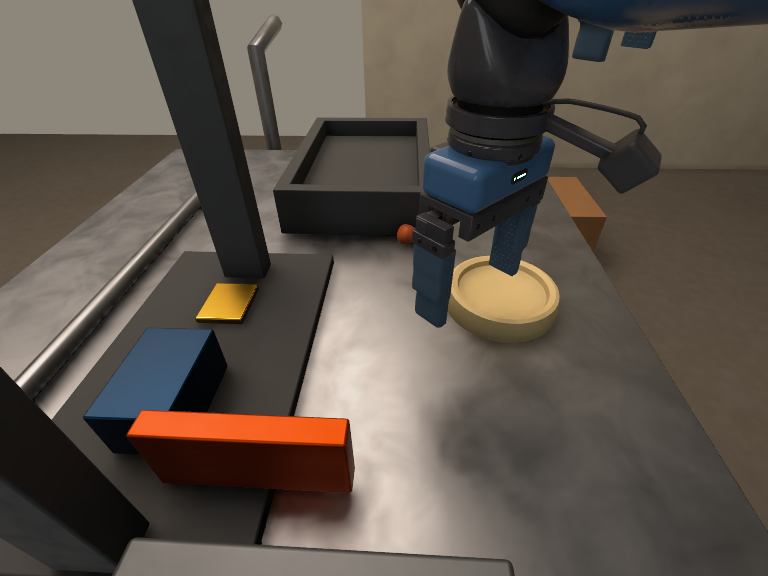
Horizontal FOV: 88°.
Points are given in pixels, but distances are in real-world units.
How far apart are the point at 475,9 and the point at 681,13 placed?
98mm

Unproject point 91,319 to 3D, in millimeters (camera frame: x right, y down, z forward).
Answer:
(-314, 34, 426)

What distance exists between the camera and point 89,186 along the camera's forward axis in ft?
8.358

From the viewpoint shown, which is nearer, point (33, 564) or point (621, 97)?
point (33, 564)

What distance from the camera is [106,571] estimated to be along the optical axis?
24.6cm

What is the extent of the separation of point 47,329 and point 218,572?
46.3 cm

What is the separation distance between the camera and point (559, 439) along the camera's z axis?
33.0 cm

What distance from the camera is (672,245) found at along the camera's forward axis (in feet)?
6.395

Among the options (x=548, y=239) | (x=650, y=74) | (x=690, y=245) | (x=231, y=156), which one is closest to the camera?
(x=231, y=156)

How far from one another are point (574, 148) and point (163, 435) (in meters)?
2.919

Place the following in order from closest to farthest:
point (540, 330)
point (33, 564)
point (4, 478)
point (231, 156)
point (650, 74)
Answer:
point (4, 478)
point (33, 564)
point (231, 156)
point (540, 330)
point (650, 74)

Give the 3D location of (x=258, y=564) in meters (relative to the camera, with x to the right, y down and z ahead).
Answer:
(-0.035, 0.076, 0.109)

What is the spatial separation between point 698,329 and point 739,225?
1.016 meters

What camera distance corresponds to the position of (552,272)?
0.507m

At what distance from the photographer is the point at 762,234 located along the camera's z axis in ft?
6.620

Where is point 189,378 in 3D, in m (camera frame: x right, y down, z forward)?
(-0.149, 0.070, 0.306)

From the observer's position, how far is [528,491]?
29.8cm

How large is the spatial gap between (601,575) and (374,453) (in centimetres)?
17.0

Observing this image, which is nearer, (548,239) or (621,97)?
(548,239)

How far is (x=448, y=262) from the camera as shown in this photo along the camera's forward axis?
11.27 inches

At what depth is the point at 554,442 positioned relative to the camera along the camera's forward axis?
32.8 cm

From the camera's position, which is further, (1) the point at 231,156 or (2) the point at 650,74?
(2) the point at 650,74

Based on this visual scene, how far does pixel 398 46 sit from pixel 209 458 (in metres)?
2.544
